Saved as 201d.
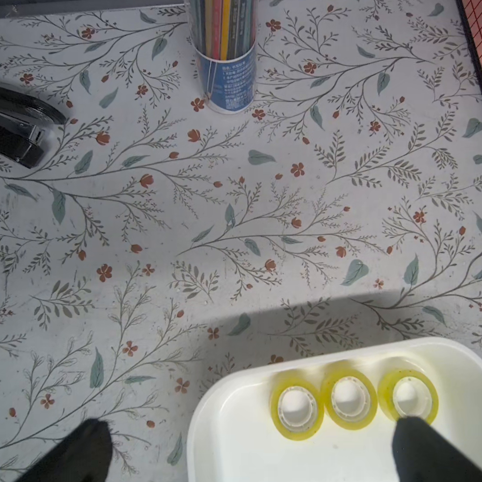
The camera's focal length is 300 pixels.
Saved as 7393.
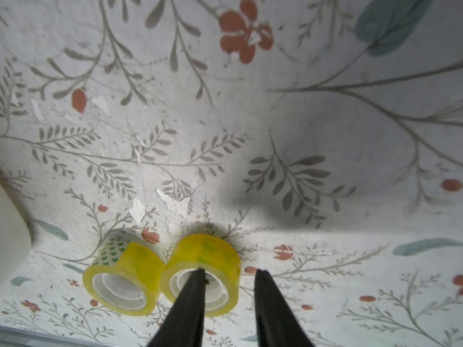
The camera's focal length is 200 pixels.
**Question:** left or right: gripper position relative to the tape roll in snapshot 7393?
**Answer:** right

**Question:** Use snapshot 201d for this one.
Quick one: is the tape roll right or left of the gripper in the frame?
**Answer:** right

